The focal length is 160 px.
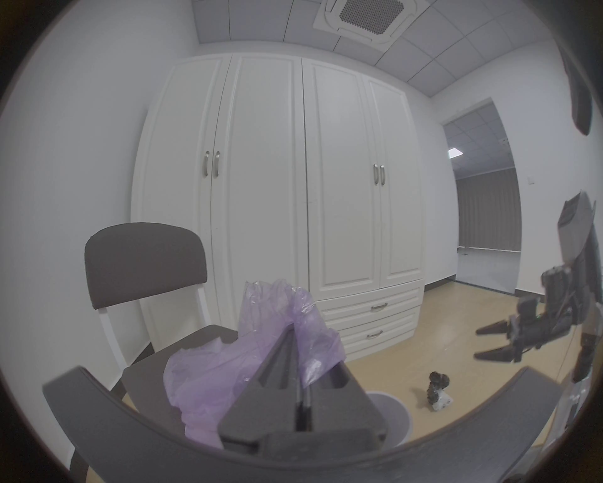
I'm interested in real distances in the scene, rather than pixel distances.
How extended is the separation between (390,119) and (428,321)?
1.544 m

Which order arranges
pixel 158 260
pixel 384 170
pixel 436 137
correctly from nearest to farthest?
pixel 158 260, pixel 384 170, pixel 436 137

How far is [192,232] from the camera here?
50.7 cm

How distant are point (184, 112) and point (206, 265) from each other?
0.711 m

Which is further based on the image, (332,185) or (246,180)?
(332,185)

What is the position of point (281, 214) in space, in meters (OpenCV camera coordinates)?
(-0.083, -0.113, 0.661)

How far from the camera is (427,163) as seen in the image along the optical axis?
159.0cm

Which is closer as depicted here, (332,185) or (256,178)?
(256,178)

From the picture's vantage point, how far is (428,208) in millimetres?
1595

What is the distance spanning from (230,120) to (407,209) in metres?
1.020

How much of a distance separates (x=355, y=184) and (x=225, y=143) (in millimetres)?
611

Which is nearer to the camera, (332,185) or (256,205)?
(256,205)

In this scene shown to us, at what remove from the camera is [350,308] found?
766 mm

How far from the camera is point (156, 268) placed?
0.363 metres

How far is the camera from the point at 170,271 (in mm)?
405

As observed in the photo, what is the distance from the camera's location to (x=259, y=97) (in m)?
0.598

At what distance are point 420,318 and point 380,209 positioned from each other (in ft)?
3.616

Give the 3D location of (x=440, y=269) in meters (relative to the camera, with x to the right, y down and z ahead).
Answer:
(1.837, 0.359, 1.737)

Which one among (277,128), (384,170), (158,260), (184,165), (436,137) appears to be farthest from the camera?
(436,137)

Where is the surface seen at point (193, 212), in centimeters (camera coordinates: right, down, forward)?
(-43.2, -12.2, 57.4)

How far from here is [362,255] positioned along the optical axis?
769 mm

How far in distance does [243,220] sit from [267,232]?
0.352ft

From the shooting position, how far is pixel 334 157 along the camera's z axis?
704mm
